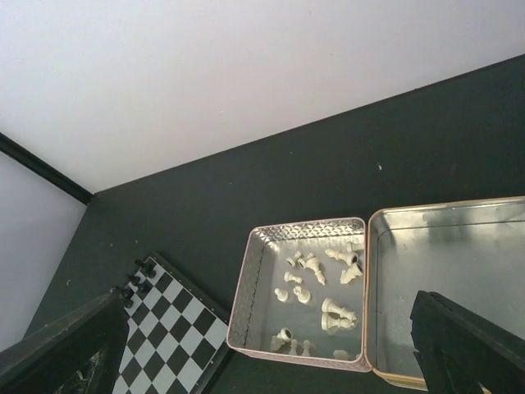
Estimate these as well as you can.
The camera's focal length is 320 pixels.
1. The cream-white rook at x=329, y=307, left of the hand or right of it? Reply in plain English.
In the photo, the cream-white rook at x=329, y=307 is found to the right of the gripper.
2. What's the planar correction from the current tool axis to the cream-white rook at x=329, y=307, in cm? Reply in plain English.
The alignment correction needed for the cream-white rook at x=329, y=307 in the tool frame is 7.9cm right and 22.1cm down.
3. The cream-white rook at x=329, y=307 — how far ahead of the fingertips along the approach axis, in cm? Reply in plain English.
The forward offset of the cream-white rook at x=329, y=307 from the gripper's fingertips along the gripper's axis is 22.5cm.
